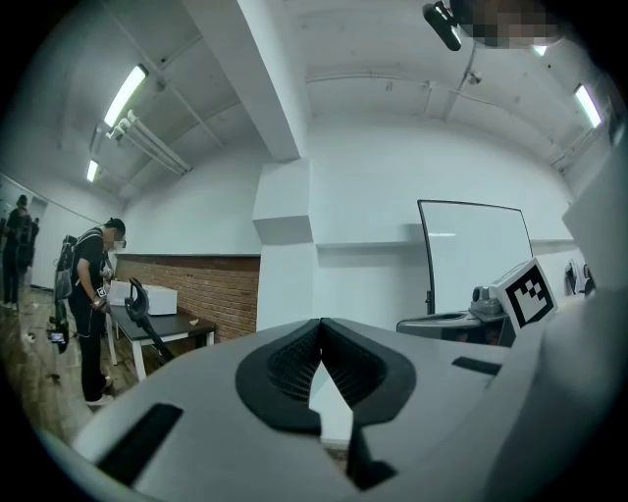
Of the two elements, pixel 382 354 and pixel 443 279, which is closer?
pixel 382 354

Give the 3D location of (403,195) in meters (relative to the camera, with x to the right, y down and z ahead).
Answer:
(0.685, -0.407, 1.024)

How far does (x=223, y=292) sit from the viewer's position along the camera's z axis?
128.1 centimetres

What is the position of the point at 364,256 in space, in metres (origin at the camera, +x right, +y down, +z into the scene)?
(0.379, 0.068, 1.121)

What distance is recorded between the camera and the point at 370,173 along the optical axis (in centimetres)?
112.8

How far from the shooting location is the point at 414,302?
3.144 ft

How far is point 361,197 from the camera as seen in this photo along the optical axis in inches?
42.54

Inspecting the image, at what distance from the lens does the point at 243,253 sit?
46.54 inches

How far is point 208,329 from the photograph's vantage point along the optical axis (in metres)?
1.022

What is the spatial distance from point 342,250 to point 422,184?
87.2 cm

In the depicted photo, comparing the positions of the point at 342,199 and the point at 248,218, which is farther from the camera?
the point at 248,218

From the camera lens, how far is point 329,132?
4.453 feet

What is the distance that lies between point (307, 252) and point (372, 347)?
957mm

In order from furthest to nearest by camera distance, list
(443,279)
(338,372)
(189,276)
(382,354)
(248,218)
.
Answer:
(189,276), (248,218), (443,279), (338,372), (382,354)

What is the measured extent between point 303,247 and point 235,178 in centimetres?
120.1

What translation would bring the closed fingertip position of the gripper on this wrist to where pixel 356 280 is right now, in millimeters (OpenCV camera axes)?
(301, 199, 975)

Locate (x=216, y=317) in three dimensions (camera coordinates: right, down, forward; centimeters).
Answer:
(-98.3, 69.0, 122.8)

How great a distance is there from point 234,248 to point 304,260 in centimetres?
68.2

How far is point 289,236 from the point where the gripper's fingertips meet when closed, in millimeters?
948

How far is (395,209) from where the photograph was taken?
1.008 metres

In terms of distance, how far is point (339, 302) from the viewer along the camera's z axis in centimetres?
106.7

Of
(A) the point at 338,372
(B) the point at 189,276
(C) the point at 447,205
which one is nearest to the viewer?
(A) the point at 338,372

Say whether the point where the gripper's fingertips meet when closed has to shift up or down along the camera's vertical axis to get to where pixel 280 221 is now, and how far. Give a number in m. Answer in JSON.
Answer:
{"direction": "up", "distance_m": 0.231}

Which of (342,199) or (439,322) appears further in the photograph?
(342,199)

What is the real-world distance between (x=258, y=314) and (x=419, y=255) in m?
1.301

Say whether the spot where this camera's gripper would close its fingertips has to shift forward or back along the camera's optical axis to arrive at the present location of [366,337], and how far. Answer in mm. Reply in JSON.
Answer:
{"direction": "back", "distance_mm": 35}

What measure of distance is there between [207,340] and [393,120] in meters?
3.092
